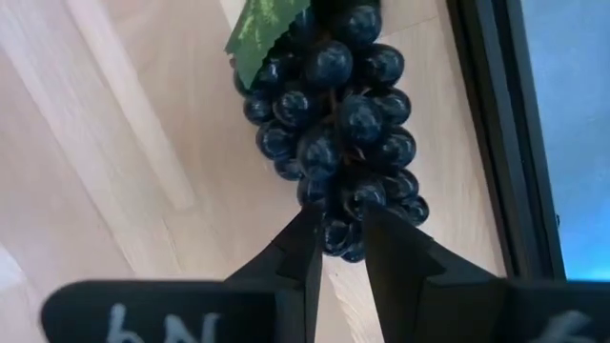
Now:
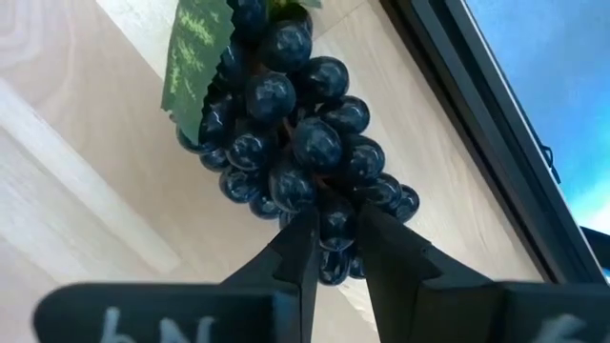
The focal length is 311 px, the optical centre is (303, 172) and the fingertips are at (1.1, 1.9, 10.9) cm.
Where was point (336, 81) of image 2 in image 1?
[391, 70]
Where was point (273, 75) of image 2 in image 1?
[338, 45]
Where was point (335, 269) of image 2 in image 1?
[338, 243]
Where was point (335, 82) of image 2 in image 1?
[390, 71]
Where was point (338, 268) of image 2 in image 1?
[343, 243]
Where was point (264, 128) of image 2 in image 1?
[314, 92]
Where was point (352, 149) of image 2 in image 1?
[388, 135]
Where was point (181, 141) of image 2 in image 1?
[235, 83]
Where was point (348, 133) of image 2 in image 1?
[387, 121]
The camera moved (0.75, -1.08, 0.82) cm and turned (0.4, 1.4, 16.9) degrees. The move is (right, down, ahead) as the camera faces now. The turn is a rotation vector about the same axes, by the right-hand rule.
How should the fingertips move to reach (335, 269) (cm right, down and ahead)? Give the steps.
Same point in image 1: (338, 243)
Lens distortion: small
Without the rotation = (338, 243) rotated by (-0.4, -1.4, -16.9) degrees = (350, 233)
Shift in y = 233 - 269 = -36 px
Pixels from centre = 233 - 172 = 61 px
Depth = (focal length * move down - pixels from centre * move ahead) / shift = (311 * (-1.08) - 61 * 0.82) / (-36) = (-335.88 - 50.02) / (-36) = -385.9 / (-36) = 10.7 cm
Right of the camera = (x - centre x) * depth / focal length = (335 - 303) * 10.7 / 311 = 1.1 cm
Down from the camera = (y - centre y) * depth / focal length = (269 - 172) * 10.7 / 311 = 3.3 cm
From the fingertips = (right, down, depth) - fingertips = (1.1, 3.3, 10.7) - (1.1, 1.9, 10.9) = (0.0, 1.4, -0.2) cm
Would the fingertips close on that exact spot? maybe
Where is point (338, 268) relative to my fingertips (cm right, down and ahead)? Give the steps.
Same point in image 1: (343, 243)
Lens distortion: small
Without the rotation = (343, 243) rotated by (-0.4, -1.4, -16.9) degrees = (355, 231)
Shift in y = 231 - 268 = -37 px
Pixels from centre = 231 - 172 = 59 px
Depth = (focal length * move down - pixels from centre * move ahead) / shift = (311 * (-1.08) - 59 * 0.82) / (-37) = (-335.88 - 48.38) / (-37) = -384.26 / (-37) = 10.4 cm
Right of the camera = (x - centre x) * depth / focal length = (338 - 303) * 10.4 / 311 = 1.2 cm
Down from the camera = (y - centre y) * depth / focal length = (268 - 172) * 10.4 / 311 = 3.2 cm
From the fingertips = (right, down, depth) - fingertips = (1.2, 3.2, 10.4) - (1.1, 1.9, 10.9) = (0.1, 1.3, -0.5) cm
Would the fingertips close on that exact spot? maybe
